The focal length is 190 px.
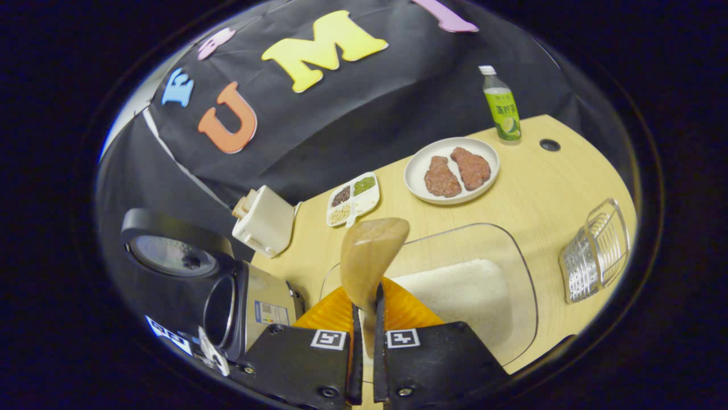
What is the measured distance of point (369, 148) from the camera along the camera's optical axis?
593mm

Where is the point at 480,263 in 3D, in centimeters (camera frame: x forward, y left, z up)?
(18.3, -14.2, -7.7)

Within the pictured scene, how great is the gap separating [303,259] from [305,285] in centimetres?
8.2

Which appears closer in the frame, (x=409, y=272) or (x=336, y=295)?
(x=336, y=295)

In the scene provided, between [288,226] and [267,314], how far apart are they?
363mm

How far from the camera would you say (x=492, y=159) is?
28.6 cm

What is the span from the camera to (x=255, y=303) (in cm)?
18.7

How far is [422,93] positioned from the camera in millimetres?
422

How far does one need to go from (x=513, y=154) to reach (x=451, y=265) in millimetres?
293

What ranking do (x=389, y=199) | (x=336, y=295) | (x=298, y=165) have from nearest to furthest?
(x=336, y=295) → (x=389, y=199) → (x=298, y=165)

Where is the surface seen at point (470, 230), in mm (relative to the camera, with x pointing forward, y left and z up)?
(249, -164, -38)

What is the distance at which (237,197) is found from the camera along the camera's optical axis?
0.700 m

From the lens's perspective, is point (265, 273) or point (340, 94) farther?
point (340, 94)

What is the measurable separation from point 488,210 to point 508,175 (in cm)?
9.9

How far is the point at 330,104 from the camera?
478mm

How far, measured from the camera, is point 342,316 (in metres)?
0.087

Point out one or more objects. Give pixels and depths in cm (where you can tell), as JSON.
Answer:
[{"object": "white rice", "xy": [463, 296], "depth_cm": 16.9}, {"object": "glass dish", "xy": [514, 256]}, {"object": "clear chopstick holder", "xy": [598, 250]}, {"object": "wooden spoon", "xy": [371, 256], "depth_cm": 8.4}, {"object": "white toaster", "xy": [265, 222], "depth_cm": 44.3}, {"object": "green bottle", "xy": [500, 105], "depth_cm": 22.0}]

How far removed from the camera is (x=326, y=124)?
0.529 meters
